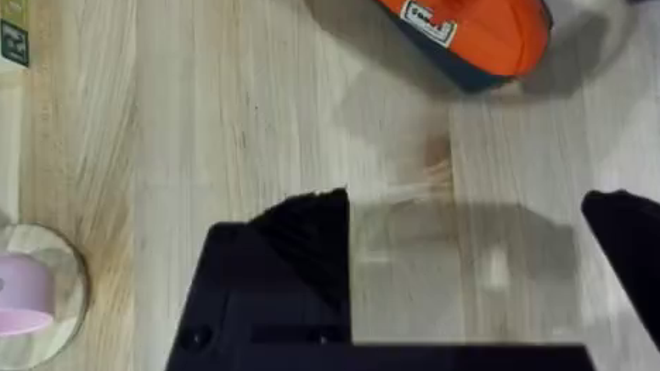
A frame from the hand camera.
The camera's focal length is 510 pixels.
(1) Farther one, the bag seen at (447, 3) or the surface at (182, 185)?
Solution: That would be the surface at (182, 185).
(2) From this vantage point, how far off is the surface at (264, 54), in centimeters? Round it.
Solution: Estimated at 38 cm.
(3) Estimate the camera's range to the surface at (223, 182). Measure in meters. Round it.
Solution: 0.37 m or so.
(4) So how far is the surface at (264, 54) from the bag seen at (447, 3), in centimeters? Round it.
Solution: ~14 cm
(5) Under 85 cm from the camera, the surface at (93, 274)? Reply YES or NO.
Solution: YES
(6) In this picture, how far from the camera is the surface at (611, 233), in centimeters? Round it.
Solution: 18 cm.
